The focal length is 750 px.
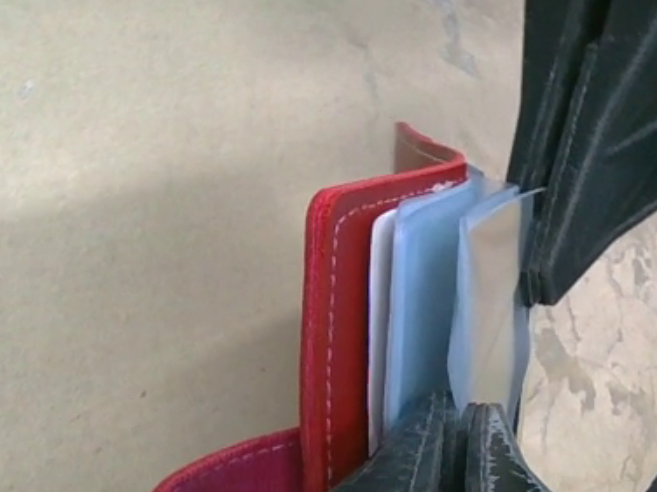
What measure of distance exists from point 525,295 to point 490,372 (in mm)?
30

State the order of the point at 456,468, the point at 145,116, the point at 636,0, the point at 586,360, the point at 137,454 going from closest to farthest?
the point at 456,468
the point at 636,0
the point at 137,454
the point at 145,116
the point at 586,360

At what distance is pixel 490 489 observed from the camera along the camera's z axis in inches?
3.58

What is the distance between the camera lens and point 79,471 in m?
0.205

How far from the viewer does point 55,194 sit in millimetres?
236

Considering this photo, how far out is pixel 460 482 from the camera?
112mm

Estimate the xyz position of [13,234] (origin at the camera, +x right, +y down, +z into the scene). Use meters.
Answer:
(-0.081, -0.002, 0.224)

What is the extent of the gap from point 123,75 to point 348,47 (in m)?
0.116

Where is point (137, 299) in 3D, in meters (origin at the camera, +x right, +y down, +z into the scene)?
(-0.054, 0.016, 0.236)

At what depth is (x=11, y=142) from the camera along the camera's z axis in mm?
236

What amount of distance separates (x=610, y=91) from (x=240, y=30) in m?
0.183

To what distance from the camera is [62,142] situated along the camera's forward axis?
0.245m

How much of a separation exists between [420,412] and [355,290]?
0.93 inches

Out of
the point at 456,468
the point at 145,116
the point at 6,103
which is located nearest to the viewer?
the point at 456,468

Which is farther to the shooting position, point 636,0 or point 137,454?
point 137,454

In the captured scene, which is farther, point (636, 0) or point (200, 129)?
point (200, 129)

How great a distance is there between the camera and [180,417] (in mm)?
227

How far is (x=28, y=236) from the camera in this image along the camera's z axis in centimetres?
22.6

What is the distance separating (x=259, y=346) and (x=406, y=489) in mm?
163

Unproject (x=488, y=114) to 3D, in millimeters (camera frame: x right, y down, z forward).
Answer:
(87, -72, 403)

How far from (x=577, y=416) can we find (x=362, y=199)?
25.9cm

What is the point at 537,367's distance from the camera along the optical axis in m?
0.336

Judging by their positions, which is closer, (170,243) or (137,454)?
(137,454)
